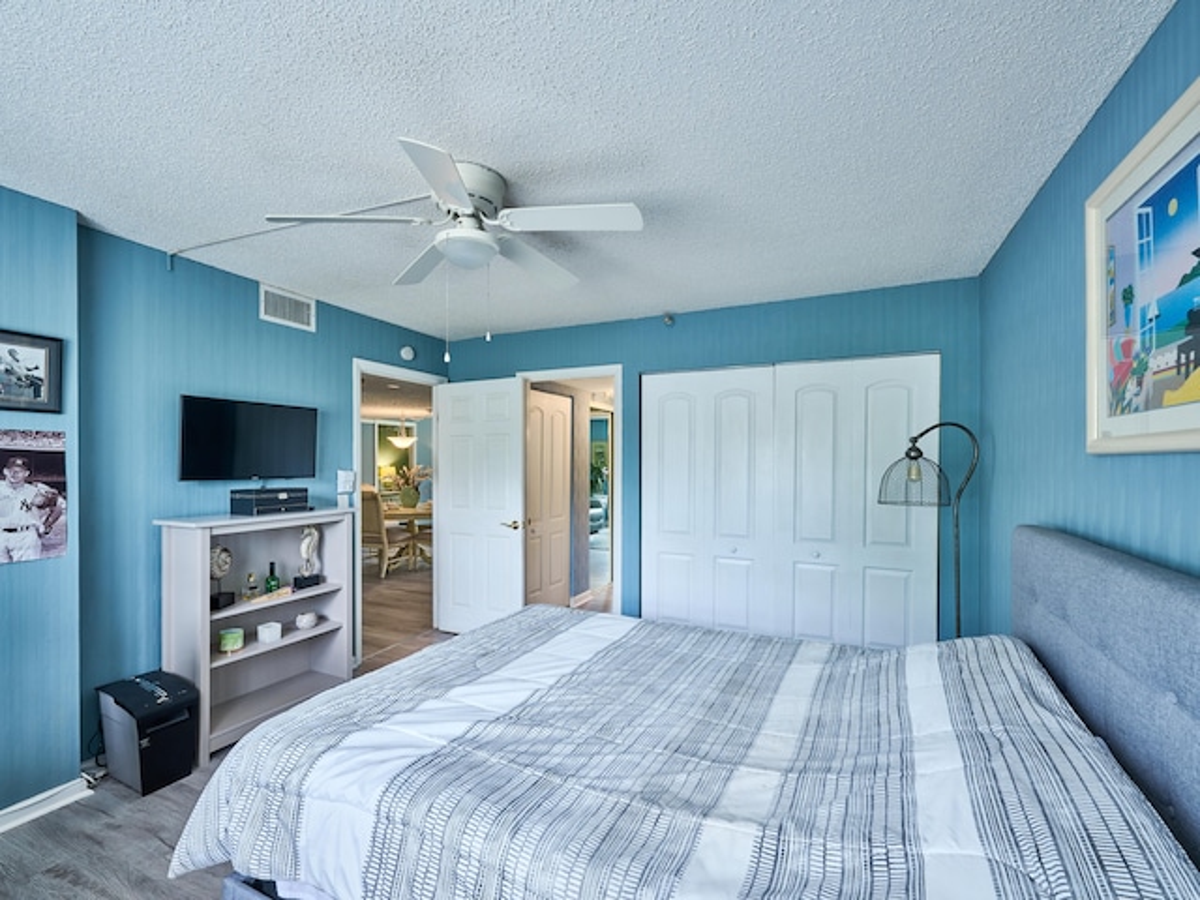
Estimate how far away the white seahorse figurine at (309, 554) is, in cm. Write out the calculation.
Edges: (310, 526), (309, 575)
Real size ≈ 30.8 cm
Size in the image = √((310 - 309)² + (575 - 526)²) = 49 px
Focal length ≈ 530 px
Distance = focal length · real size / size in the image = 530 · 30.8 / 49 = 333.1 cm
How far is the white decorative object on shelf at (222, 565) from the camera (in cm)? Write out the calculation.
Edges: (217, 544), (217, 581)
Real size ≈ 19.6 cm
Size in the image = 581 - 544 = 37 px
Distance = focal length · real size / size in the image = 530 · 19.6 / 37 = 280.8 cm
